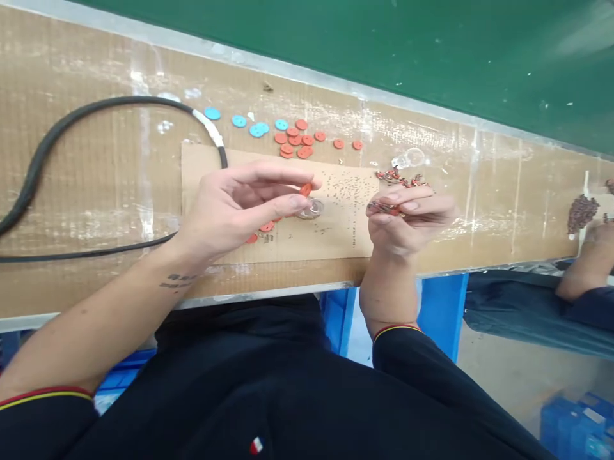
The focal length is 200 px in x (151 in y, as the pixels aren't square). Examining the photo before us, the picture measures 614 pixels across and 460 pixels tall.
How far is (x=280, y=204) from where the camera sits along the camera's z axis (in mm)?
147

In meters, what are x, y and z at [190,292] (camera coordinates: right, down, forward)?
(-0.148, 0.104, 0.246)

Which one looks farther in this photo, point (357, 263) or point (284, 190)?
point (357, 263)

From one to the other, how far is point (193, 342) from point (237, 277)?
16.1 centimetres

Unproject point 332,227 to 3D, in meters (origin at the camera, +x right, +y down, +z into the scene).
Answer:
(0.037, -0.005, 0.306)

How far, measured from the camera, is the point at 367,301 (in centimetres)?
31.8

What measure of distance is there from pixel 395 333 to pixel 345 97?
18.55 inches

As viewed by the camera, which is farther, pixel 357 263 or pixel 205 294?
pixel 357 263

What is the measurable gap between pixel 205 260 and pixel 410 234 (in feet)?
0.606

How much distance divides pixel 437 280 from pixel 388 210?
2.237ft

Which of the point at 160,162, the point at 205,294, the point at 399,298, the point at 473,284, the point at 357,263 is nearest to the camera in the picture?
the point at 160,162

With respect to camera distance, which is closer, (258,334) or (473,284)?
(258,334)

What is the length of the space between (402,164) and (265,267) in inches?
12.24

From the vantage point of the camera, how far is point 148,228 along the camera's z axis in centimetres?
22.3

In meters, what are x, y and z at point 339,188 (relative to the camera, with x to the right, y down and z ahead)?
(0.049, -0.084, 0.309)

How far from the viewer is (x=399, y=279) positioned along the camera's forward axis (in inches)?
10.61

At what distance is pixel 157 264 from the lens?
0.503 ft

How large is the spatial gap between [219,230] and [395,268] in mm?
222

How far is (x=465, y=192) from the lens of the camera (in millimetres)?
429

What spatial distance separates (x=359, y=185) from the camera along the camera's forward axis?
0.324 m

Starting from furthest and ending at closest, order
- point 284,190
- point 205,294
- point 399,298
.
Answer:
1. point 399,298
2. point 205,294
3. point 284,190

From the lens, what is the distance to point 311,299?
1.478ft

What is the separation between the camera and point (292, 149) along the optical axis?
0.275 meters
